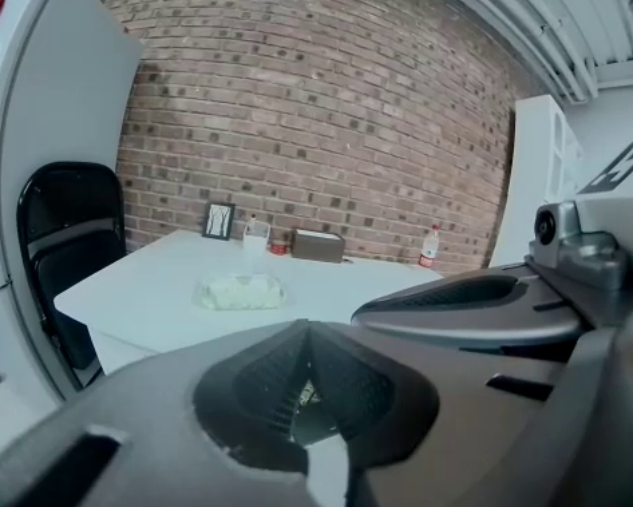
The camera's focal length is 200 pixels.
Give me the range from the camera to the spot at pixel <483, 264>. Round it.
It's roughly 120 cm from the lens.
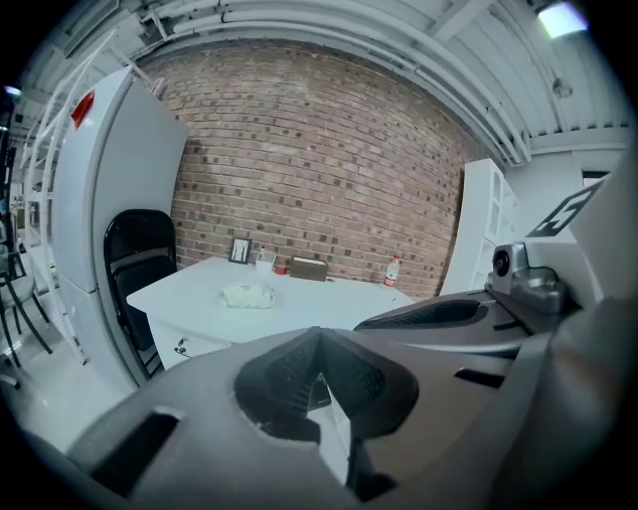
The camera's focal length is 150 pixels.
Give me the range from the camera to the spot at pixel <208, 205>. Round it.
It's roughly 76 cm from the lens.
